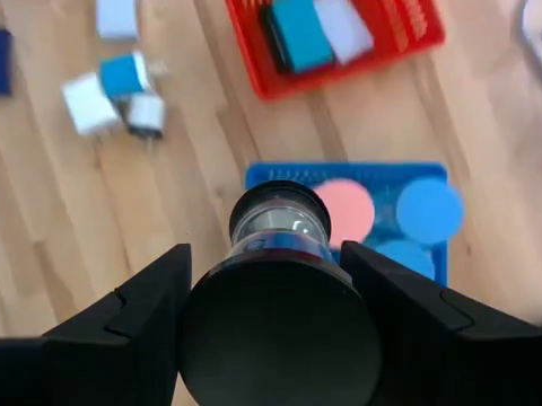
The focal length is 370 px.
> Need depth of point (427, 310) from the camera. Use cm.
6.9 centimetres
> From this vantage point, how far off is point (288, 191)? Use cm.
12.7 centimetres
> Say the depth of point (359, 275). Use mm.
94 millimetres
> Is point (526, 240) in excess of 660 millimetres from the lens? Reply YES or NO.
NO
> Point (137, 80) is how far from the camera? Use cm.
31.1 centimetres
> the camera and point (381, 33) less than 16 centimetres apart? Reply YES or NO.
NO
